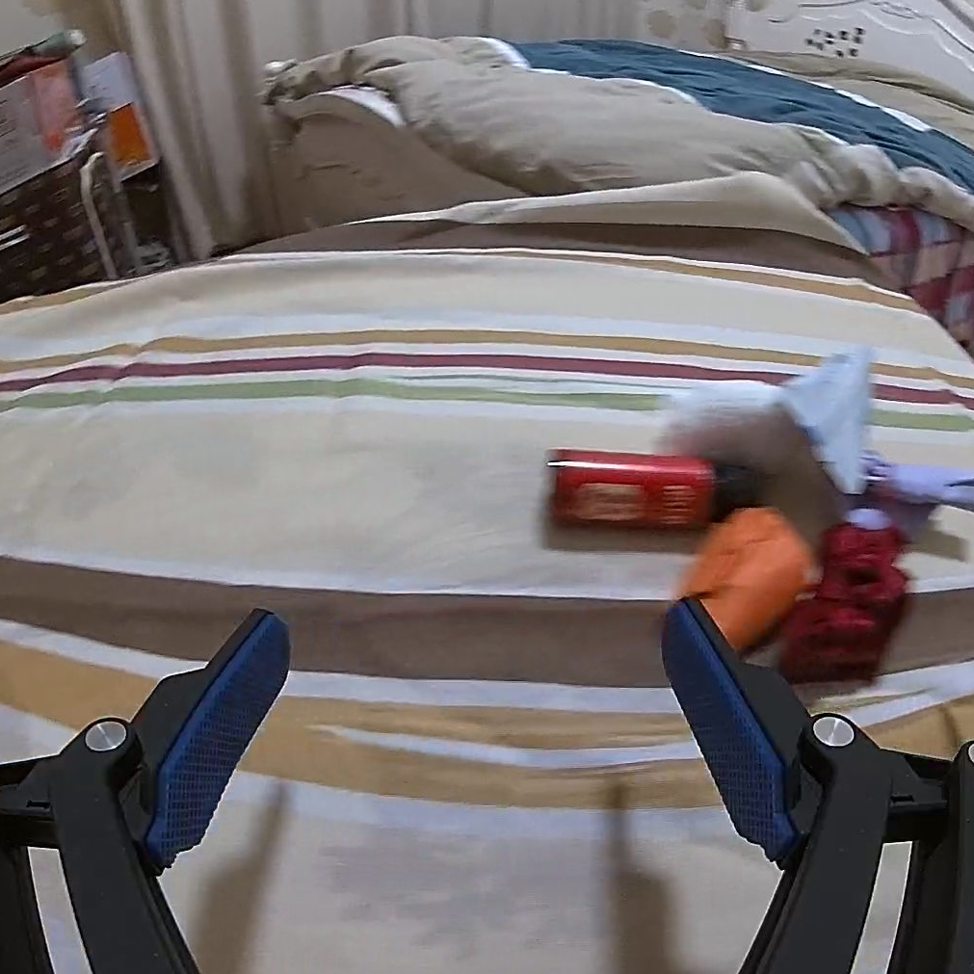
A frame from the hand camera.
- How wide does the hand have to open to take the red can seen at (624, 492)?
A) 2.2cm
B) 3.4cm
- A) 2.2cm
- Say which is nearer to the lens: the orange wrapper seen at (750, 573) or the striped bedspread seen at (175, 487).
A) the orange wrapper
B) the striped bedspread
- A) the orange wrapper
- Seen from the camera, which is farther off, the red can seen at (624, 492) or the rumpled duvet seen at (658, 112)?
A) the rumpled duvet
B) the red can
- A) the rumpled duvet
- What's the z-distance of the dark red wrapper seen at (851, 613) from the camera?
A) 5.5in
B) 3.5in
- A) 5.5in
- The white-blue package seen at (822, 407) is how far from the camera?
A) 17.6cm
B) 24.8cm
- A) 17.6cm
